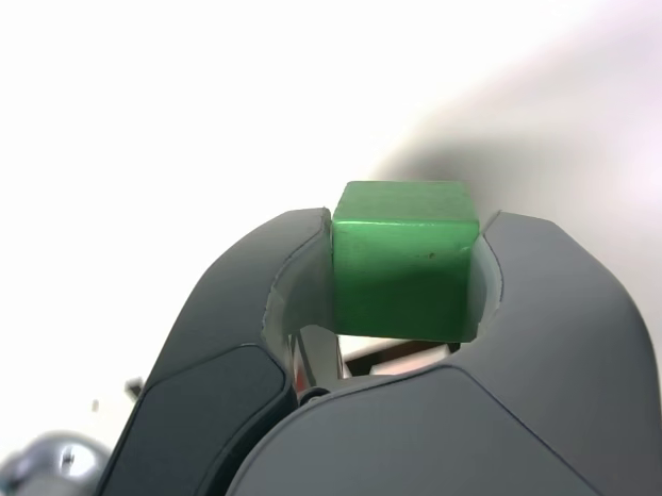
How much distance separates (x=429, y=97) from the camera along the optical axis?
0.794 feet

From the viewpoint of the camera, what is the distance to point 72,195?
0.960 feet

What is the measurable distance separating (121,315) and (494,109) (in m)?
0.31

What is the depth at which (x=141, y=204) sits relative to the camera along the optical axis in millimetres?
290

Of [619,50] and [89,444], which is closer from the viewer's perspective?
[619,50]

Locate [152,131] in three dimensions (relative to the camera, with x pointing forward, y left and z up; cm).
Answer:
(26.8, 11.6, 7.5)

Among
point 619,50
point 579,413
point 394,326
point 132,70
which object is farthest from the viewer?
point 132,70

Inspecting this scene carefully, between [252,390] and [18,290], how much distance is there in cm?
35.7

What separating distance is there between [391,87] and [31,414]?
431mm

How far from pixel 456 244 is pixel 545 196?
18.5cm

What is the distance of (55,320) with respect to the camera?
34.0 centimetres

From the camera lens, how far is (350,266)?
0.11 metres

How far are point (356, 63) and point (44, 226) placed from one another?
0.25 m

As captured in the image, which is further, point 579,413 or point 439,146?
point 439,146

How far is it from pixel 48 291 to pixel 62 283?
0.053 feet

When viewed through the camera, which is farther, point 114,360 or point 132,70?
point 114,360

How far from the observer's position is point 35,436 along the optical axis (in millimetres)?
399

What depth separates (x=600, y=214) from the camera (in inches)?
10.13

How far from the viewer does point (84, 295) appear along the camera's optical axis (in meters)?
0.33

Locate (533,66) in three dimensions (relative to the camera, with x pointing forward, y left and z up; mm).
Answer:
(230, -113, 101)

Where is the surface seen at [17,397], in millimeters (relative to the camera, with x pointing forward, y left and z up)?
(381, 291, -139)

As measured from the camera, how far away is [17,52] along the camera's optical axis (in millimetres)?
258

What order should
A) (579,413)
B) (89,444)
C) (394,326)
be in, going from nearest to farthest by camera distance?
(579,413) < (394,326) < (89,444)
